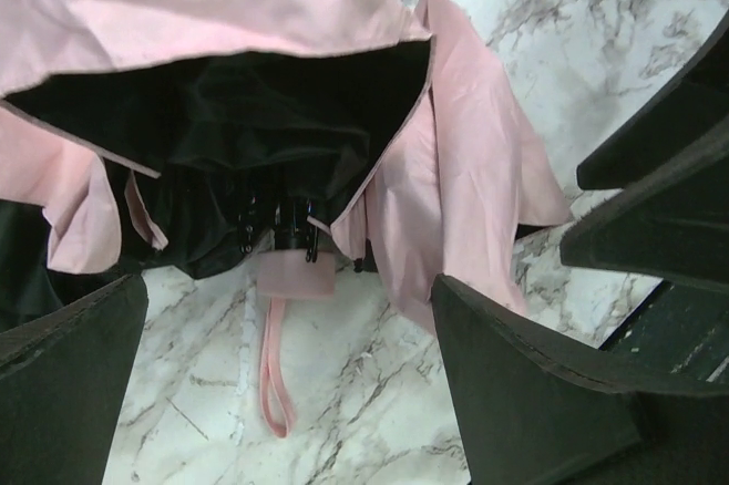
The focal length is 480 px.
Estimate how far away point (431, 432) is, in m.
0.28
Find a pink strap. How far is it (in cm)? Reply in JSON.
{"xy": [273, 380], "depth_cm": 26.8}
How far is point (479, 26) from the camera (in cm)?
31.8
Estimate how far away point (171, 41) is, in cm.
8.4
